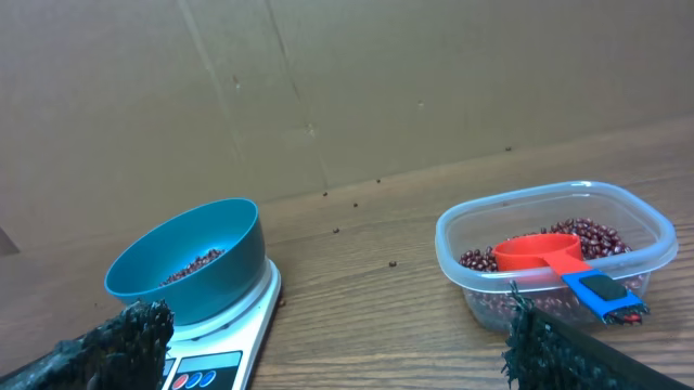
- Give me the range from the camera to point (x=112, y=210). Give it in metres. Round it.
= 0.75
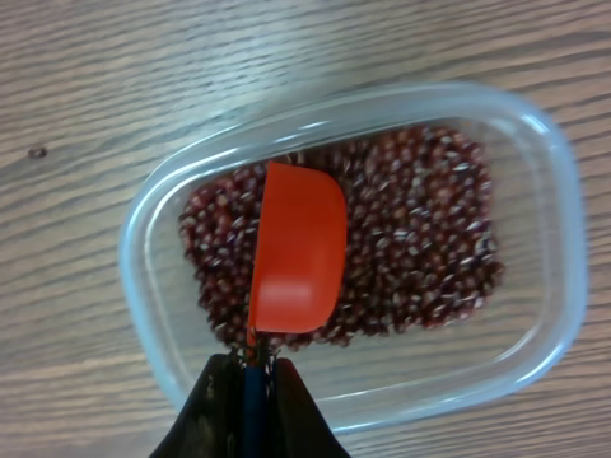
- Give me the range from the camera to point (x=470, y=328). Give it in metres. Round it.
= 0.24
